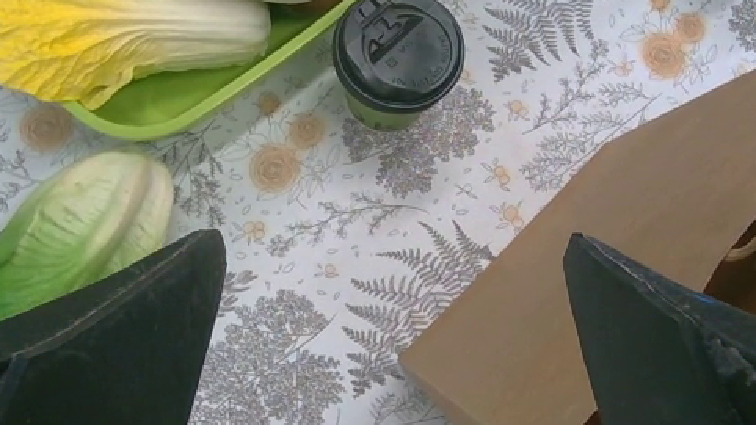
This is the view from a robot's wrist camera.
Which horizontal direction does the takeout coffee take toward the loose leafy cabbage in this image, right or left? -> left
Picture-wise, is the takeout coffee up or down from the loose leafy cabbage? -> up
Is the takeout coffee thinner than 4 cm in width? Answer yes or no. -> No.
